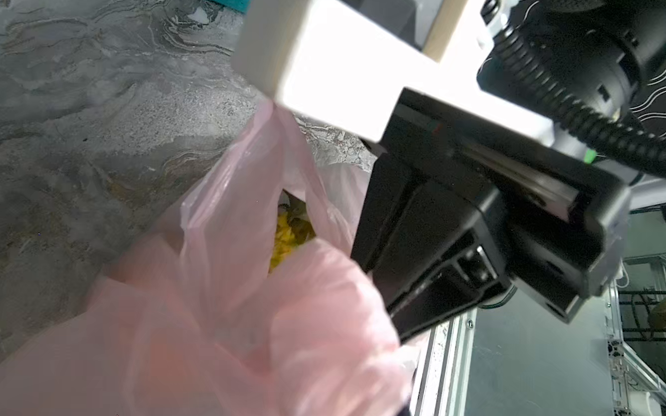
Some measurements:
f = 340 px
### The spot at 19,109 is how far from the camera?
269 mm

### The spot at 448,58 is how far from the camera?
75 mm

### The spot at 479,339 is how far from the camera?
484 mm

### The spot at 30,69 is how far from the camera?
276 mm

